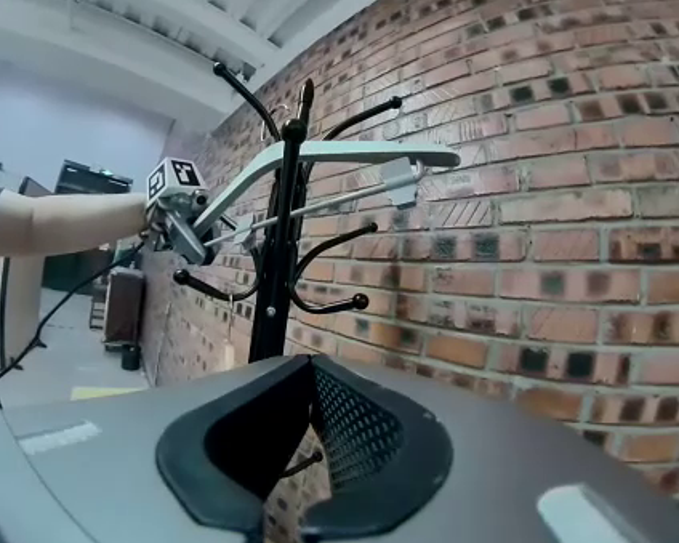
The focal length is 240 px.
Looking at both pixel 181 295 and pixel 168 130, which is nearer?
pixel 181 295

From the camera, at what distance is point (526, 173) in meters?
0.358

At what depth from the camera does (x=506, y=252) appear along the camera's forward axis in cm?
38.0

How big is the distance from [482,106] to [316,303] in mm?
616

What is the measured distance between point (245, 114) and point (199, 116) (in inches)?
25.26

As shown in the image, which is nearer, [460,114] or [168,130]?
[460,114]

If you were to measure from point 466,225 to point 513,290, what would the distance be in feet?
0.469

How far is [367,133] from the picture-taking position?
1.966 ft

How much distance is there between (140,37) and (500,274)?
2.338 metres

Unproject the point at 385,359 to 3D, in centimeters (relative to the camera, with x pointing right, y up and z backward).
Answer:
(9.8, -18.7, -50.7)

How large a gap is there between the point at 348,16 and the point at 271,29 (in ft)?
2.637

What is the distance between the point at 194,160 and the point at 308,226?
196.7cm

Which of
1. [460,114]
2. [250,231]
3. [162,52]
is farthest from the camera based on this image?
[162,52]

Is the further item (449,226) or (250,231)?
(449,226)

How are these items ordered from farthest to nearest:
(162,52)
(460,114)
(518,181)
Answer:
(162,52), (460,114), (518,181)

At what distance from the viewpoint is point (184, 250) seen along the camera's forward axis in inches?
13.05

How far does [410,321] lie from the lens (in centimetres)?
48.4

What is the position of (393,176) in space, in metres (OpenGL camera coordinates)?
(0.054, 0.091, -0.224)

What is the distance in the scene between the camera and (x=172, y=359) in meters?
1.443

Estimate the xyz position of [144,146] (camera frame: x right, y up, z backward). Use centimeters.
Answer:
(-327.8, 205.8, -294.6)

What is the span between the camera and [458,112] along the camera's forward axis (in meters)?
0.437

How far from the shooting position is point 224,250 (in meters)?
1.081

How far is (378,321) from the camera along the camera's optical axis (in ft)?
1.736
